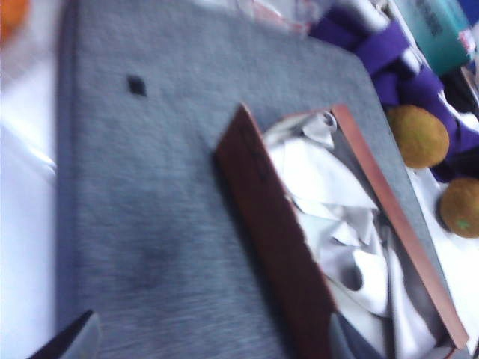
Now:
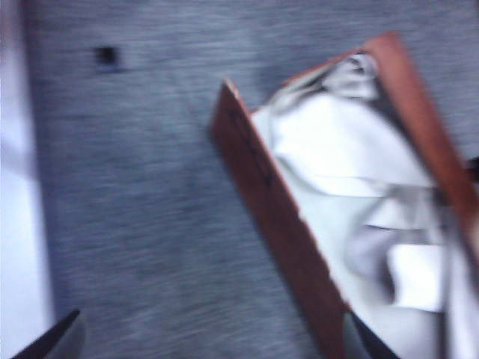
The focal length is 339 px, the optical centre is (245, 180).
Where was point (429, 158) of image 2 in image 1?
[372, 188]
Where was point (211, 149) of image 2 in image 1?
[209, 165]
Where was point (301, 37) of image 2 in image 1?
[277, 102]
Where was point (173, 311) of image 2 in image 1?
[169, 295]
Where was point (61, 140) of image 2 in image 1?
[91, 135]
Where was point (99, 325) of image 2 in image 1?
[102, 298]
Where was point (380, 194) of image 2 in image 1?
[338, 218]
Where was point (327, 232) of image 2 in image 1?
hidden
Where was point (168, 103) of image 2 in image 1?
[179, 125]
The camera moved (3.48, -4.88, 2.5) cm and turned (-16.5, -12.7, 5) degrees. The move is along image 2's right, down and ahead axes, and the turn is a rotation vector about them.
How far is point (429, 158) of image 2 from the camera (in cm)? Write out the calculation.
Match in image 1: (372, 188)
Lens distortion: small
With the camera's turn undone = (372, 188) rotated by (16.5, 12.7, -5) degrees = (471, 66)
Parallax in y = 66 − 158 = -92 px
Pixels from centre = 66 − 180 = -114 px
Depth = (focal length × move down − pixels from centre × move ahead) / parallax = (339 × (-4.88) − (-114) × 2.5) / (-92) = (-1654.32 − (-285)) / (-92) = -1369.32 / (-92) = 14.9 cm
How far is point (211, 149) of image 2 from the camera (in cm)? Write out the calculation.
Match in image 1: (209, 165)
Lens distortion: small
With the camera's turn undone = (209, 165) rotated by (16.5, 12.7, -5) degrees = (279, 63)
Parallax in y = 63 − 149 = -86 px
Pixels from centre = 63 − 180 = -117 px
Depth = (focal length × move down − pixels from centre × move ahead) / parallax = (339 × (-4.88) − (-117) × 2.5) / (-86) = (-1654.32 − (-292.5)) / (-86) = -1361.82 / (-86) = 15.8 cm
